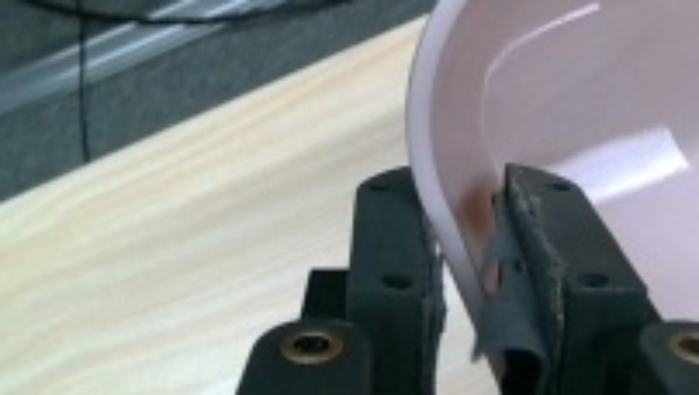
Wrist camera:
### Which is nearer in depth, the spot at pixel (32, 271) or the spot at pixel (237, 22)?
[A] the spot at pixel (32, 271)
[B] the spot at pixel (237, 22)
[A]

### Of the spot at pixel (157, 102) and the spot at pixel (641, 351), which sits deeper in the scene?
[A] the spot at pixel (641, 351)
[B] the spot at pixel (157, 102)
[B]

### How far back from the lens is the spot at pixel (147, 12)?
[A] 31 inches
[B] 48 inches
[B]

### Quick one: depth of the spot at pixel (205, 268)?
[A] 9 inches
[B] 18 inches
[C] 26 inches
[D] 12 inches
[D]

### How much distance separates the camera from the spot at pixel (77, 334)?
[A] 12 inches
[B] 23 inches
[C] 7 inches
[A]

